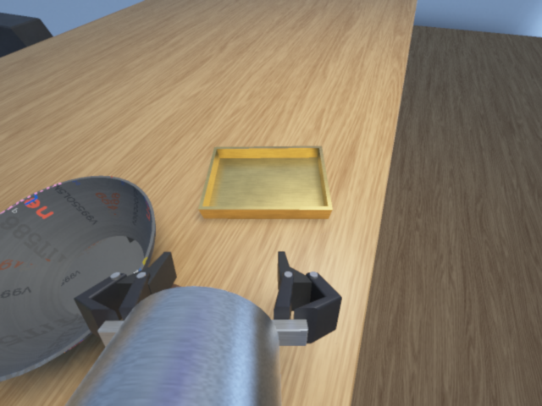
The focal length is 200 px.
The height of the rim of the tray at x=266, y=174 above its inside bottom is 1.9 cm.
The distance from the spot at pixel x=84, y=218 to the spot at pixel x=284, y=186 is 24.3 cm.
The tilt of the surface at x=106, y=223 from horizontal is 53 degrees.
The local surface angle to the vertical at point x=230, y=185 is 90 degrees.
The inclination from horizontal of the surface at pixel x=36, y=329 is 54 degrees.
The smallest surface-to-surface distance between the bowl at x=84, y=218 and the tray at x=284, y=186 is 4.9 cm.
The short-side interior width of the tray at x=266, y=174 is 10.0 cm.
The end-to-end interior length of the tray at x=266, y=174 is 15.0 cm.
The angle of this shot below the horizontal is 57 degrees.
